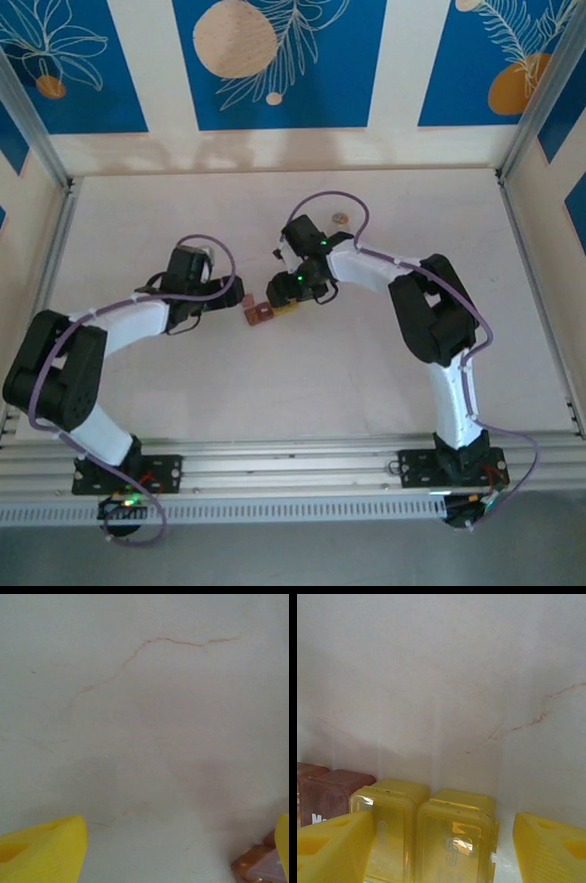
where's the dark red box near [251, 863] from the tool tip, lateral vertical and depth
A rough figure will do. Write numbers in words.

Right: four centimetres; down: six centimetres; forward: two centimetres

